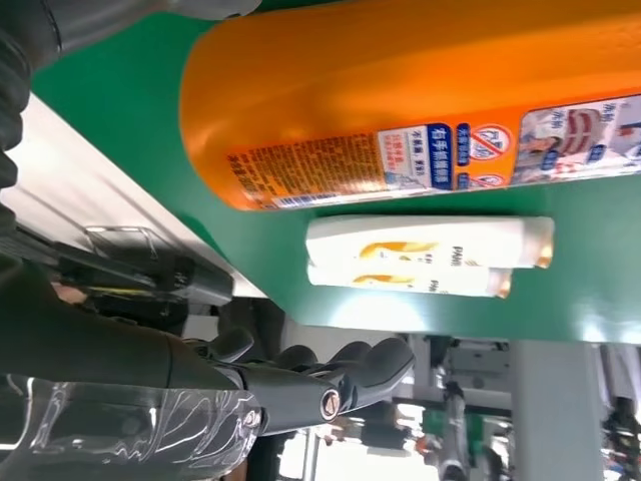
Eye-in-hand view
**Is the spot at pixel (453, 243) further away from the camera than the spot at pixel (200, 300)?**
no

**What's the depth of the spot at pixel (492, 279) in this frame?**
Close to 35 centimeters.

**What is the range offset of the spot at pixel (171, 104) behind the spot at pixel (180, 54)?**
It's 4 centimeters farther away.

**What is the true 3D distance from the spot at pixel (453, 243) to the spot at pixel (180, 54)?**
Looks like 22 centimeters.

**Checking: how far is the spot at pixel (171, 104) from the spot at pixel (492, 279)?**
My estimate is 27 centimeters.

